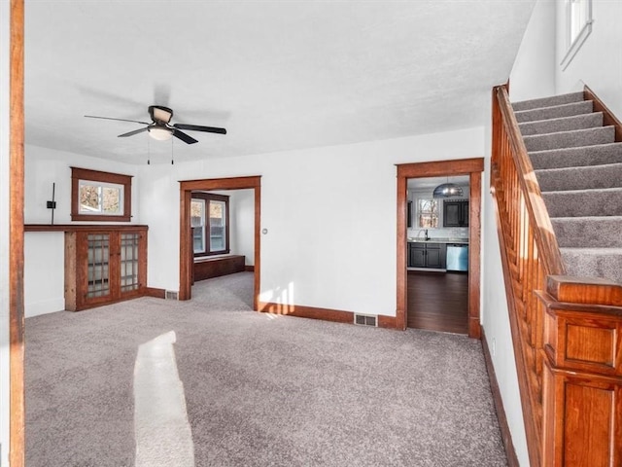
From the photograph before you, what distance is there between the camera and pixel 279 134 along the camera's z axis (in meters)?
4.17

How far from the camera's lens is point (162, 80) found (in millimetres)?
2633

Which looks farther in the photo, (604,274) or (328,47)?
(328,47)

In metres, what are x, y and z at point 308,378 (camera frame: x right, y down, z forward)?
(-0.02, 1.25, 2.76)

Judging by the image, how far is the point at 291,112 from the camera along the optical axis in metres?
3.41

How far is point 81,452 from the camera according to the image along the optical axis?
187 centimetres

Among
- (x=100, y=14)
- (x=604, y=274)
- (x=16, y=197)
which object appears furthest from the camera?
(x=100, y=14)

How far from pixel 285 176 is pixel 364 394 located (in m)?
3.34

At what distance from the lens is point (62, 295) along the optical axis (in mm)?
5074

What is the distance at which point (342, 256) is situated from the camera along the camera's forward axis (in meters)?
4.55

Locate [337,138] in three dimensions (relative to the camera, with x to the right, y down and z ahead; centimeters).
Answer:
(36, -126, 430)

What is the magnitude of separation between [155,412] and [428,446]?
5.97 feet

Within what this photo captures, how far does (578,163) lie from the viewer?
2.43 m

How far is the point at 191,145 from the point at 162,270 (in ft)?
8.47

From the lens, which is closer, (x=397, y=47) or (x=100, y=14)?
(x=100, y=14)

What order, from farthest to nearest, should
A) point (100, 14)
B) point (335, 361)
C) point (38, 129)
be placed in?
point (38, 129) > point (335, 361) > point (100, 14)

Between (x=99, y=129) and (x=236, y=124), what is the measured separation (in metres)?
1.77

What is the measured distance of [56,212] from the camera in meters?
5.06

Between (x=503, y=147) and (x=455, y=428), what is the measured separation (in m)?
1.95

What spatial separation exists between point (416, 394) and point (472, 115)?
286 cm

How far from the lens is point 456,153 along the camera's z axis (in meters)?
3.97

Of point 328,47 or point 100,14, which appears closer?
point 100,14

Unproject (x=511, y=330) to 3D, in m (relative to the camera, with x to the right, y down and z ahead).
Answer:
(1.05, 0.50, 1.68)
